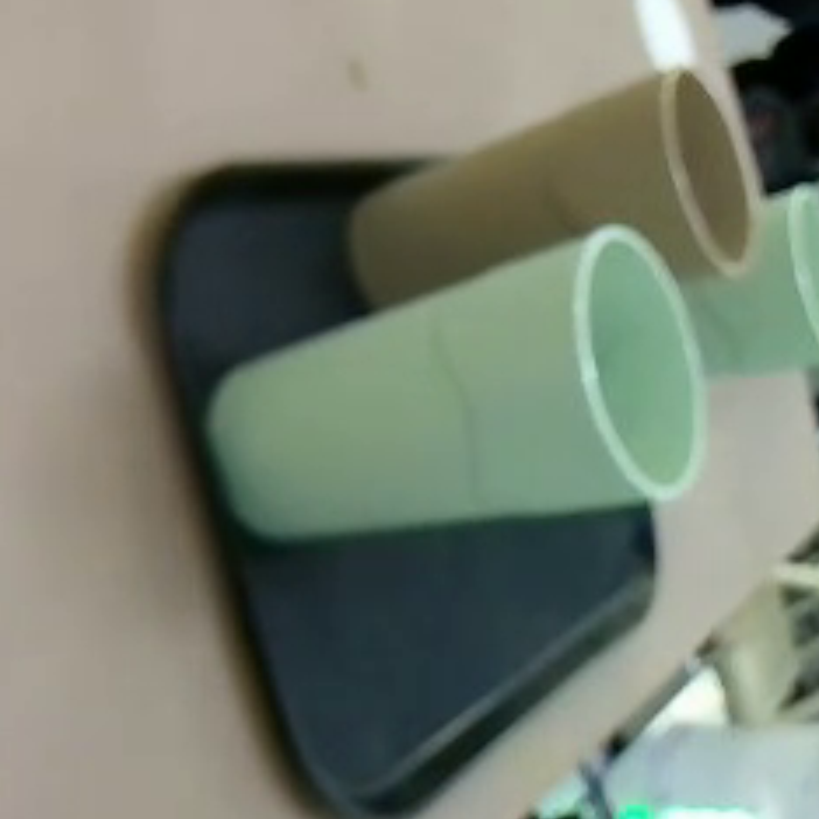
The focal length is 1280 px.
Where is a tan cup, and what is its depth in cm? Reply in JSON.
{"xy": [652, 155], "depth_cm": 46.7}
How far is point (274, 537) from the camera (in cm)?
46.5
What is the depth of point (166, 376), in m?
0.43
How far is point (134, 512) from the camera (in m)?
0.41
